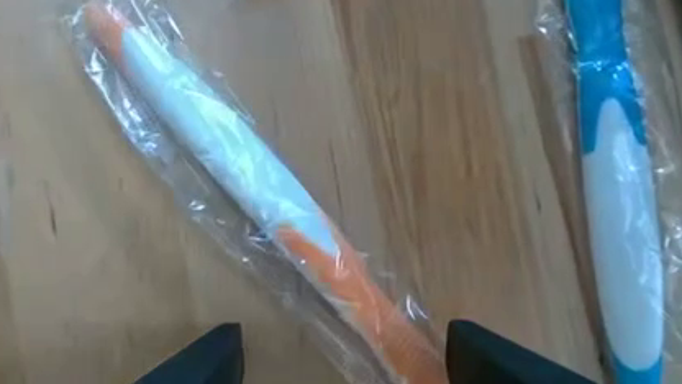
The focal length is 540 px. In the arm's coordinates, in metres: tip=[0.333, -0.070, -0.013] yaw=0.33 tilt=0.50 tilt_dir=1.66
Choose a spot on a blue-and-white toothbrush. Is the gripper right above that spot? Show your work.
Blue-and-white toothbrush: at (620, 217)
Spot straight below the gripper: (353, 341)
Gap right in the picture ~ 0.058 m
Gap up in the picture ~ 0.027 m
Picture right, in the arm's axes = (cos(yaw), sin(yaw)) = (cos(0.33), sin(0.33)) = (0.946, 0.324)
Picture up, in the arm's axes = (-sin(yaw), cos(yaw)) = (-0.324, 0.946)
Move = gap right * picture right + gap up * picture up = 0.058 * (0.946, 0.324) + 0.027 * (-0.324, 0.946) = (0.046, 0.044) m
Goal = tip + move = (0.333, -0.070) + (0.046, 0.044) = (0.379, -0.026) m
Distance to move = sqrt(0.046**2 + 0.044**2) = 0.064 m
Lined up (within 0.02 m)? 0.064 >= 0.02, so no
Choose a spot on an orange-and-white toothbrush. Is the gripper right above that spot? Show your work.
Orange-and-white toothbrush: at (292, 250)
Spot straight below the gripper: (353, 341)
Gap right in the picture ~ -0.013 m
Gap up in the picture ~ 0.018 m
Picture right, in the arm's axes = (cos(yaw), sin(yaw)) = (cos(0.33), sin(0.33)) = (0.946, 0.324)
Picture up, in the arm's axes = (-sin(yaw), cos(yaw)) = (-0.324, 0.946)
Move = gap right * picture right + gap up * picture up = -0.013 * (0.946, 0.324) + 0.018 * (-0.324, 0.946) = (-0.018, 0.013) m
Goal = tip + move = (0.333, -0.070) + (-0.018, 0.013) = (0.315, -0.057) m
Distance to move = sqrt((-0.018)**2 + 0.013**2) = 0.022 m
Lined up (within 0.02 m)? 0.022 >= 0.02, so no
